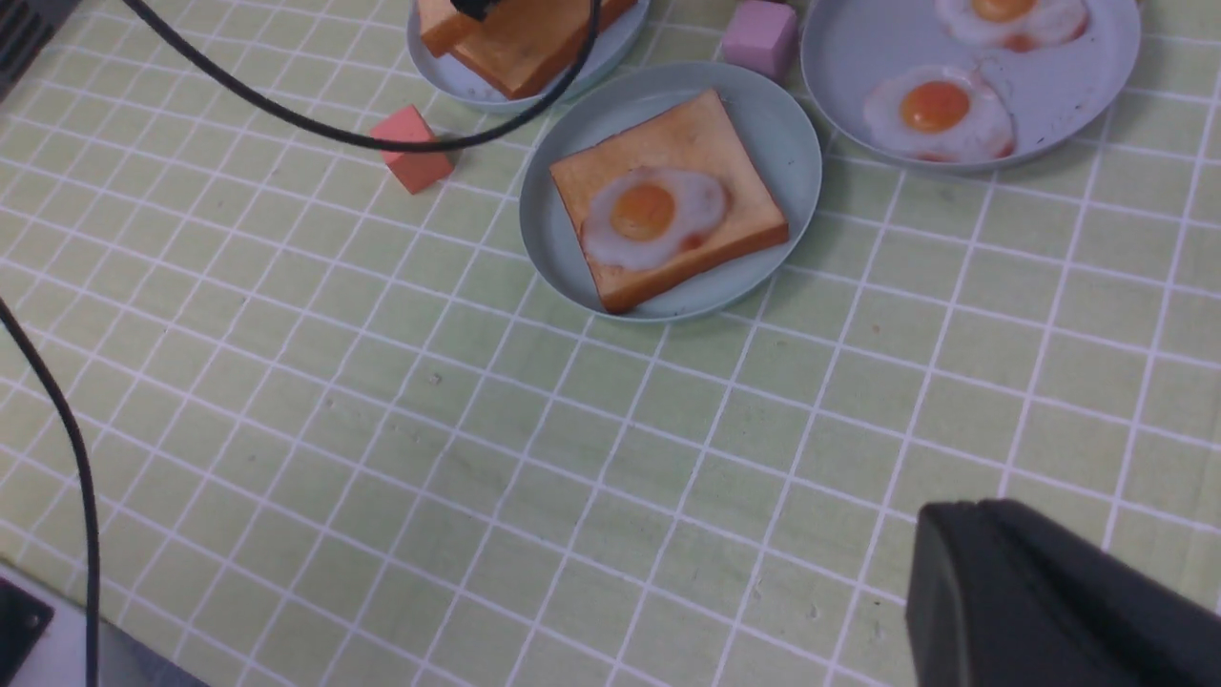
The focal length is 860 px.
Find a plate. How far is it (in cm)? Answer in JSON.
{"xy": [642, 93], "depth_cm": 57.0}
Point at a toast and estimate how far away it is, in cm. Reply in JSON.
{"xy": [684, 139], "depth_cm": 53.3}
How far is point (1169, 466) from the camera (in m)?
0.403
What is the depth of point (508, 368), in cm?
51.8
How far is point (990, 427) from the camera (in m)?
0.432
